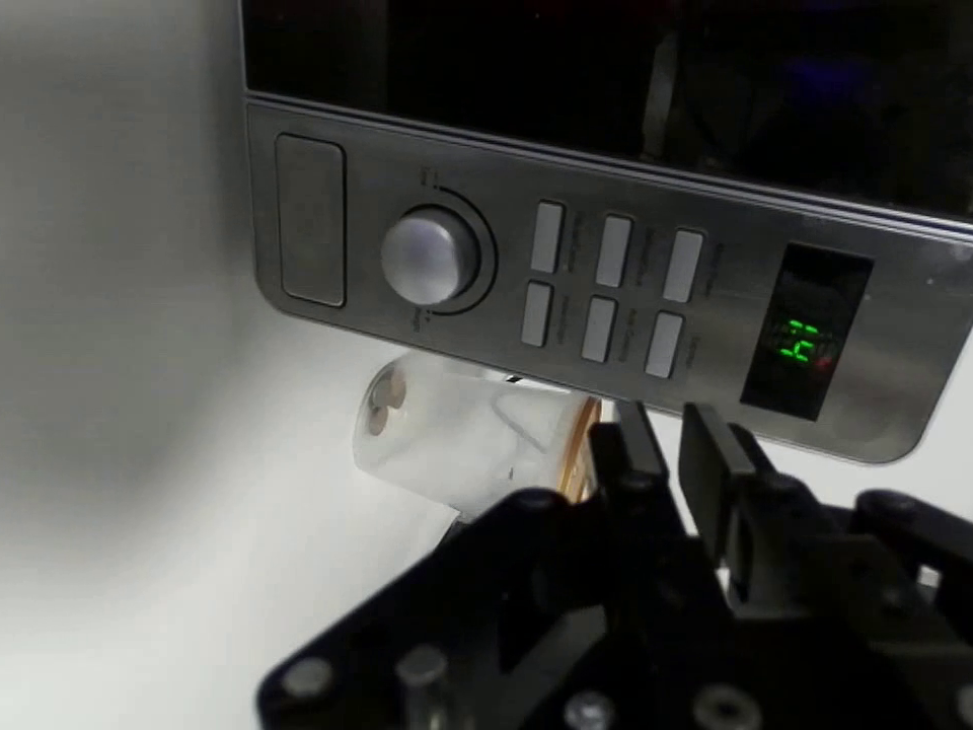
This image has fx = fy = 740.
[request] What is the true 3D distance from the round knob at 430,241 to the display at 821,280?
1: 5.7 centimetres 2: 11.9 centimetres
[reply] 2
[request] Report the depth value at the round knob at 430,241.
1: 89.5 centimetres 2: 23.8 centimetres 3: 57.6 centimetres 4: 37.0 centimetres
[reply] 2
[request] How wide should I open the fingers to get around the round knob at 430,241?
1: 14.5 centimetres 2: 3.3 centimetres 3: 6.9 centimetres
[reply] 2
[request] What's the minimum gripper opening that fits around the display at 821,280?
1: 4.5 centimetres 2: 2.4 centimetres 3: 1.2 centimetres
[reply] 2
